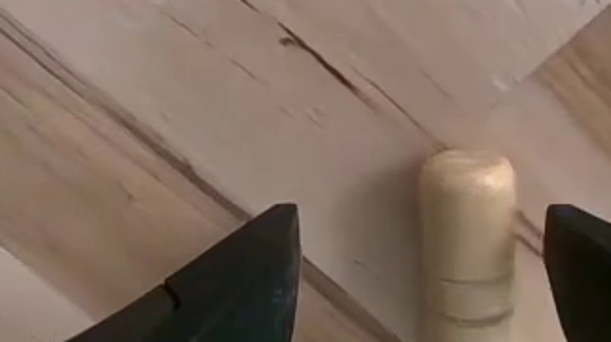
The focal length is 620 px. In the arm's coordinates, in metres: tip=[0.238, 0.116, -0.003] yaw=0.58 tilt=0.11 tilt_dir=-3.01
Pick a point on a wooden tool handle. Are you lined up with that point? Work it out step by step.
Wooden tool handle: pixel (464, 276)
Spot straight below the gripper: (435, 225)
Error right in the picture ≈ 0.006 m
Error up in the picture ≈ -0.006 m
Picture right, in the arm's axes = (cos(yaw), sin(yaw)) = (cos(0.58), sin(0.58)) = (0.836, 0.548)
Picture up, in the arm's axes = (-sin(yaw), cos(yaw)) = (-0.548, 0.836)
Move = error right × picture right + error up × picture up = 0.006 × (0.836, 0.548) + (-0.006) × (-0.548, 0.836) = (0.008, -0.002) m
New position = tip + move = (0.238, 0.116) + (0.008, -0.002) = (0.246, 0.114) m
Distance to move = √(0.008² + (-0.002)²) = 0.008 m
Lined up (within 0.02 m)? 0.008 < 0.02, so yes
